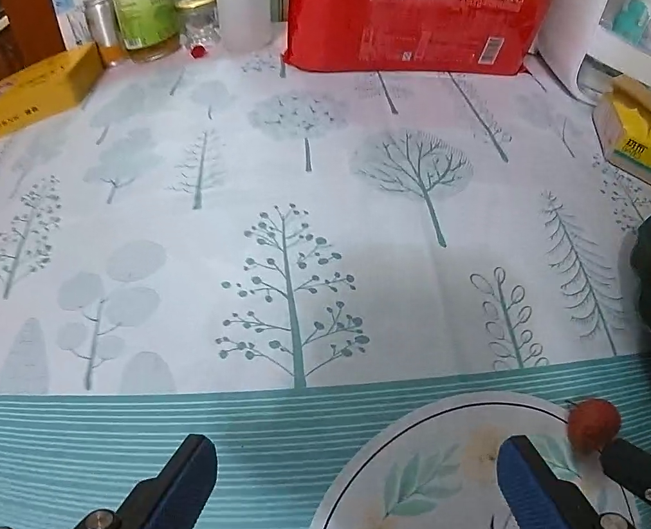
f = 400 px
Query: I want to know how far the spot at pixel column 471, row 396 is from the spot at pixel column 522, row 226. Measure in inches. Round it. Digits only.
Result: 5
Query: For this photo, is the spot at pixel column 100, row 55 or the spot at pixel column 376, row 466 closer to the camera?
Result: spot at pixel column 376, row 466
Query: Identify whichever of the spot at pixel column 478, row 164 and the spot at pixel column 471, row 396 lies farther from the camera.
Result: spot at pixel column 478, row 164
Query: How far off is the spot at pixel column 381, row 14 from whoever took this picture (inches)? Round it. Digits only.
Result: 13
Query: How far away from the viewer does the spot at pixel column 522, row 226 sit (inches)? Round it. Digits only.
Result: 10
Query: Compute the norm of the vector from the spot at pixel column 478, row 164 to the spot at pixel column 127, row 420. Measure in inches. Round it. Digits only.
Result: 12
